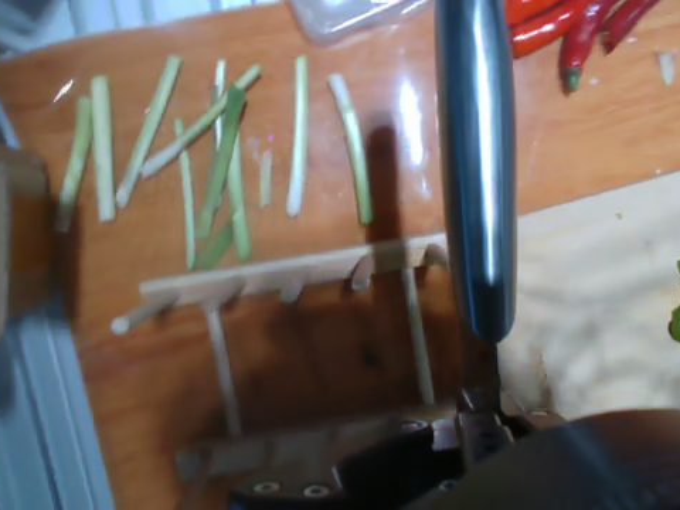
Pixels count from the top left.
Depth reading at the spot at pixel (x=378, y=244)? Round it. 0.43 meters.
At what distance from the camera does the spot at pixel (x=112, y=214) appear? Round it. 0.43 meters.
Can you estimate how far the spot at pixel (x=646, y=112) is from the spot at pixel (x=378, y=244)? Round it. 0.20 meters.
